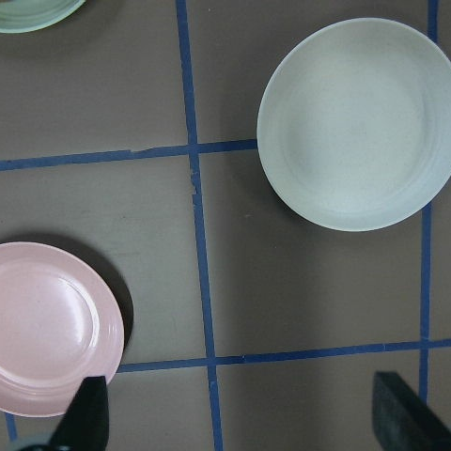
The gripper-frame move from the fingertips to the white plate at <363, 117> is 14.6 cm right, 13.5 cm up and 29.8 cm forward.
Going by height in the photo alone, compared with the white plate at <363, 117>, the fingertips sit lower.
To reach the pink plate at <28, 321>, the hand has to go left.
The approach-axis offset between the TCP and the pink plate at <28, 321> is 31.7 cm.
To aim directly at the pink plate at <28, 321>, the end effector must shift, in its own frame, down.
